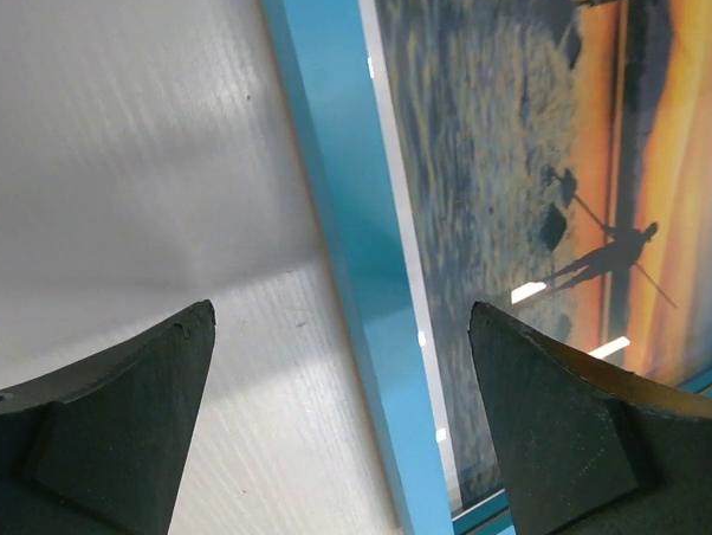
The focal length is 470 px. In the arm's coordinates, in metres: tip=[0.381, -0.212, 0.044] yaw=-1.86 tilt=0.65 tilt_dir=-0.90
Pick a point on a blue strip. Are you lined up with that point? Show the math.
Blue strip: pixel (310, 1)
Spot straight below the gripper: (317, 285)
Offset right in the image ≈ -0.006 m
Offset up in the image ≈ 0.089 m
Image right, in the arm's axes = (cos(yaw), sin(yaw)) = (cos(-1.86), sin(-1.86)) = (-0.285, -0.958)
Image up, in the arm's axes = (-sin(yaw), cos(yaw)) = (0.958, -0.285)
Move = offset right * image right + offset up * image up = -0.006 * (-0.285, -0.958) + 0.089 * (0.958, -0.285) = (0.087, -0.020) m
New position = tip + move = (0.381, -0.212) + (0.087, -0.020) = (0.468, -0.232) m
Length of the move = sqrt(0.087^2 + (-0.020)^2) = 0.089 m
Lined up (within 0.02 m)? 0.089 >= 0.02, so no
